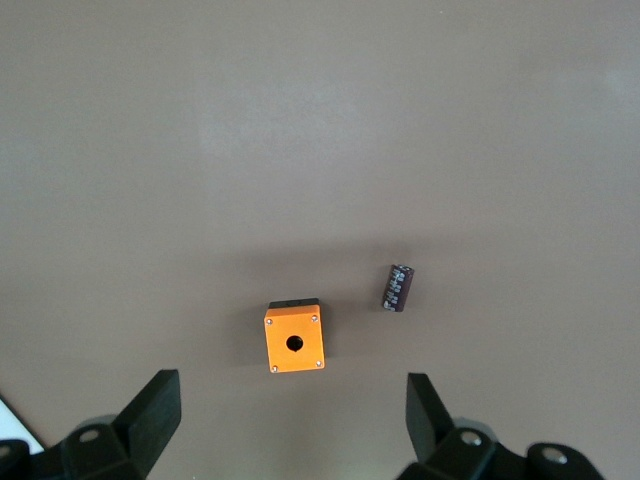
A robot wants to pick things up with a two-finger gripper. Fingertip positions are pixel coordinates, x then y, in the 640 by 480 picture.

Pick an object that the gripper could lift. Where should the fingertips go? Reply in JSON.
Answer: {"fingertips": [[380, 282], [413, 289]]}

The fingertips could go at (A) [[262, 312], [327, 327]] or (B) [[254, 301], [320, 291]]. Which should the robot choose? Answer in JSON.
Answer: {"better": "A", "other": "slips"}

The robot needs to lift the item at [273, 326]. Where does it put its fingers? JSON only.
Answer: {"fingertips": [[263, 336], [328, 330]]}

